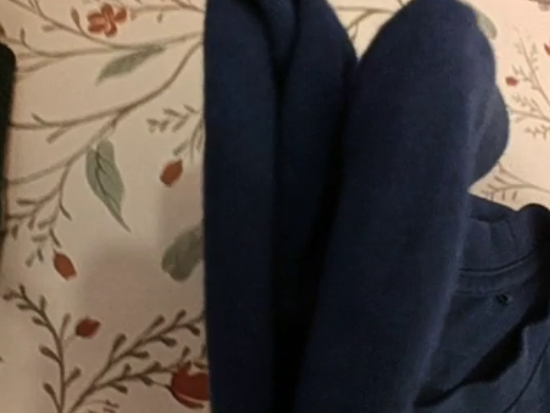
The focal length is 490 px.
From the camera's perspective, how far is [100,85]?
17.6cm

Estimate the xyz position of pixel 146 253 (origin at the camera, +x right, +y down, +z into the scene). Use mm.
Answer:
(-46, 17, 169)

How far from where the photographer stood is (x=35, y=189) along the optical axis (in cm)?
16.4

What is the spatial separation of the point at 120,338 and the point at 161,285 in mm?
24

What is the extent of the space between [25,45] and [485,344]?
0.22 meters

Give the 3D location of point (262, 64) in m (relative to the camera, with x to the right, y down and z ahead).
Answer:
(-0.002, -0.021, 0.071)

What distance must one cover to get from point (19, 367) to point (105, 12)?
142mm

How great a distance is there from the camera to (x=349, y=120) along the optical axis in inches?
2.90

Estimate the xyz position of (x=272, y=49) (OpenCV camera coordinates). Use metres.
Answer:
(0.000, -0.024, 0.071)

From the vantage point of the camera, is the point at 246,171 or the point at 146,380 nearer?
the point at 246,171

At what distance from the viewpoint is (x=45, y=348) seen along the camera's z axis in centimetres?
15.4

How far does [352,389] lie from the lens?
0.07 metres

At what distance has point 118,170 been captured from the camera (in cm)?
17.2

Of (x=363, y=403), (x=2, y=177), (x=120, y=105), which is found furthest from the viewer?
(x=120, y=105)

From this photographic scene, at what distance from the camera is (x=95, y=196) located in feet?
0.55

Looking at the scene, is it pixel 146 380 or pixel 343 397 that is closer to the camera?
pixel 343 397

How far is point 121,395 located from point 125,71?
121 millimetres

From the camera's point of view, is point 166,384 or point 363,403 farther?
point 166,384

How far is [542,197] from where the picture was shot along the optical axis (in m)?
0.22

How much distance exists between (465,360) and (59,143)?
0.18m

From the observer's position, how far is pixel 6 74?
159 mm

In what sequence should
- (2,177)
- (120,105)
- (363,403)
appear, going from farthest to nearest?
(120,105) > (2,177) > (363,403)

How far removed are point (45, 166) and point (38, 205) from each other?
1.5 cm
